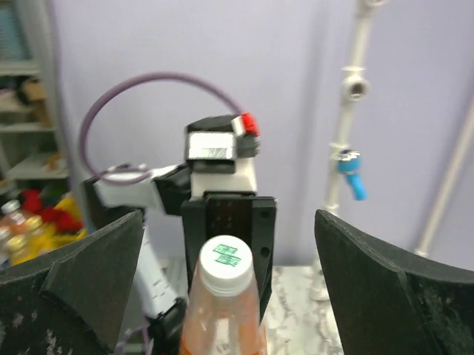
- My fingers vs the bottle at (223, 312): how far apart, left to right? Reply in plain English.
- The off-center distance of the bottle at (223, 312) from the gripper centerline is 0.4 centimeters left.
- Robot, how far are your fingertips from the white cap at (226, 260)? Reply in plain English.
- From the end effector fingertips to the white cap at (226, 260) it is 2.8 centimeters.
